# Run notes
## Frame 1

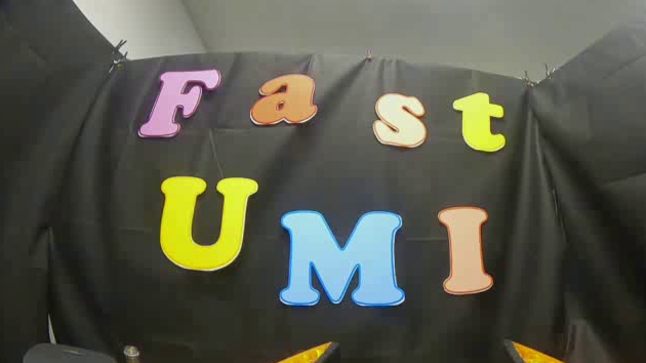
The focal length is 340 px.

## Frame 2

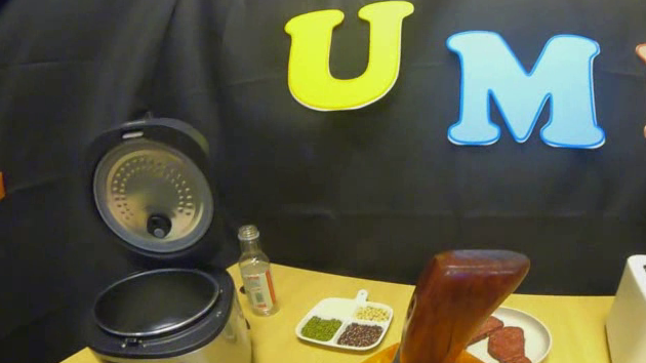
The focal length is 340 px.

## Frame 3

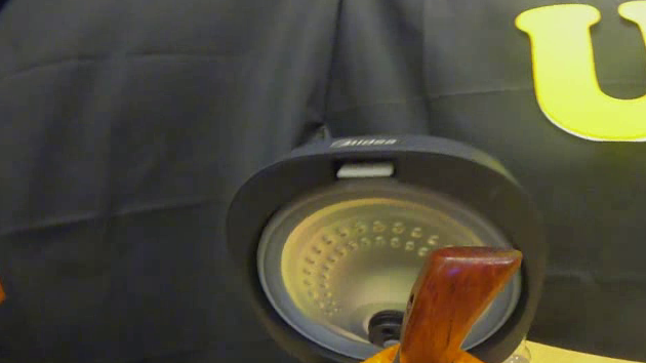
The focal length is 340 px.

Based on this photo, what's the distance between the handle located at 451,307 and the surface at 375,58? Estimated: 807mm.
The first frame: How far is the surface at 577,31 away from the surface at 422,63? Close to 1980mm.
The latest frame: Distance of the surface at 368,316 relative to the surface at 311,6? Roughly 985mm in a straight line.
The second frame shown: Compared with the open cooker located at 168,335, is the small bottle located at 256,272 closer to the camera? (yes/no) No.
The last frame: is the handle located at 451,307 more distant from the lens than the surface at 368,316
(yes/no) No.
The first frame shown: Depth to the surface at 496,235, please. I'd say 931mm.
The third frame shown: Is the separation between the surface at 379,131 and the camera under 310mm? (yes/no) No.
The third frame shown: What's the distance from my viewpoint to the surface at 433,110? Maybe 662mm.
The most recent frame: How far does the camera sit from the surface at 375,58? 783mm, roughly.
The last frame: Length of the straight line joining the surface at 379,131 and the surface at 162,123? It's about 517mm.
